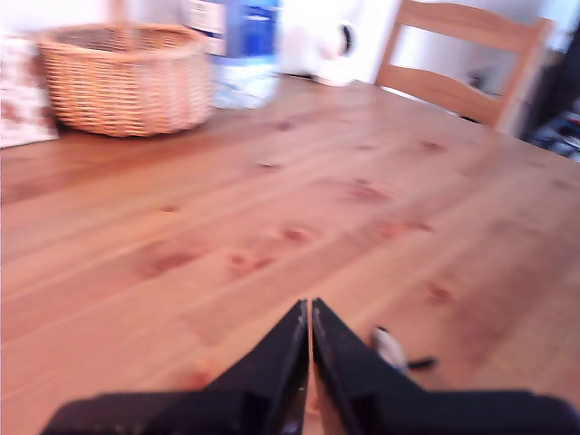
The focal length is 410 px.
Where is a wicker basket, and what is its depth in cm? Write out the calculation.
Location: (123, 81)
Opposite edges: (125, 25), (125, 135)
Size in the image = 135 − 25 = 110 px
Actual size ≈ 13.4 cm
Depth = focal length × actual size / size in the image = 410 × 13.4 / 110 = 49.9 cm
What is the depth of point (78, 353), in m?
0.278
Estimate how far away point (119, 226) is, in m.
0.384
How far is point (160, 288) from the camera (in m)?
0.329
